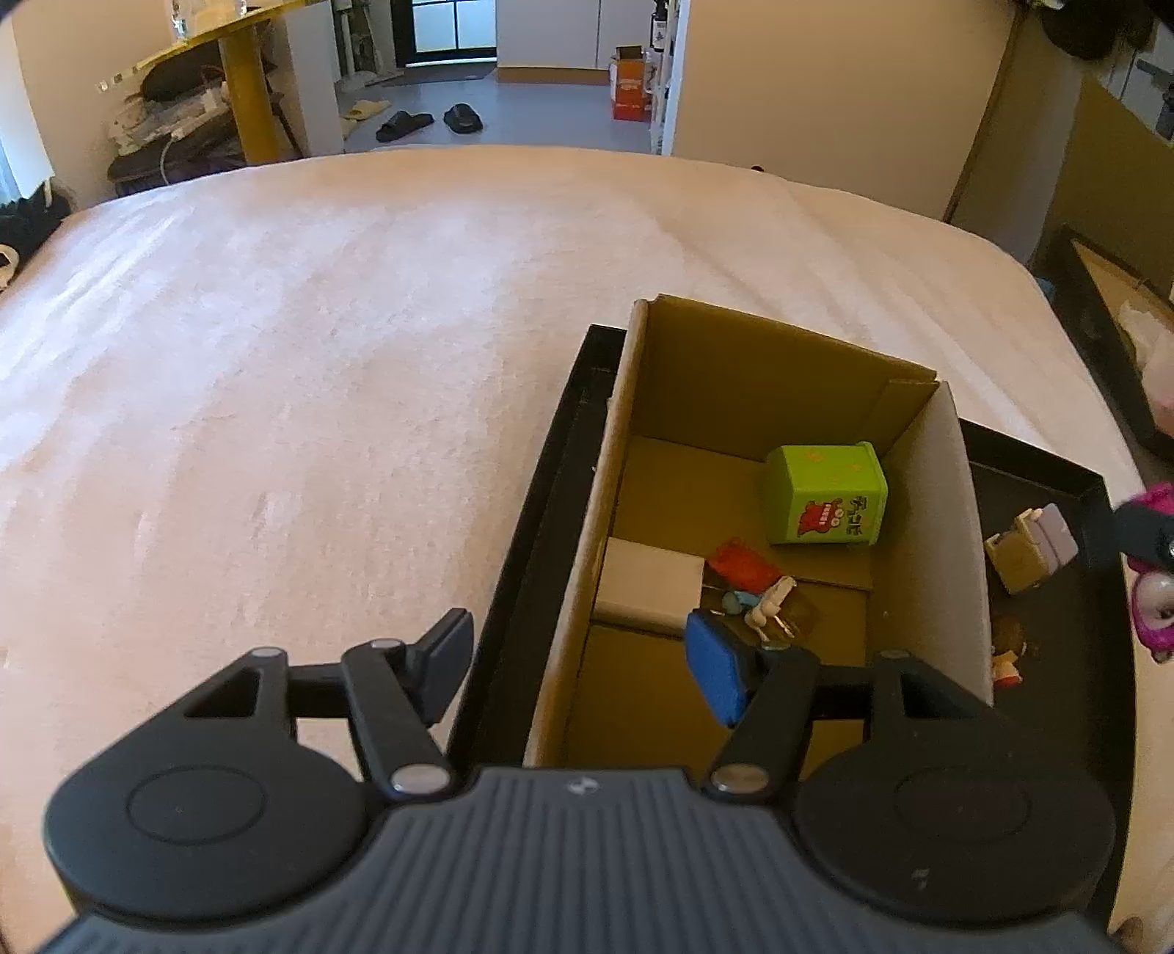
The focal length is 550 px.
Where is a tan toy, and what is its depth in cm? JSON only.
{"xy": [1020, 561], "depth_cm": 24.9}
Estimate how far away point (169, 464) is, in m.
0.295
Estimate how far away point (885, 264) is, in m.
0.464
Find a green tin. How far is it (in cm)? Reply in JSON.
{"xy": [825, 495], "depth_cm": 23.0}
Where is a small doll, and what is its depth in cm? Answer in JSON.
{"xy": [1010, 657], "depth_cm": 22.0}
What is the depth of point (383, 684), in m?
0.083
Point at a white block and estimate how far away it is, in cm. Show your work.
Pixel: (650, 583)
Opposite edges: (642, 626), (657, 547)
Size in the image = √((657 - 642)² + (626 - 547)²) = 80 px
Physical size ≈ 3.7 cm
Distance = focal length · physical size / size in the image = 550 · 3.7 / 80 = 25.4 cm
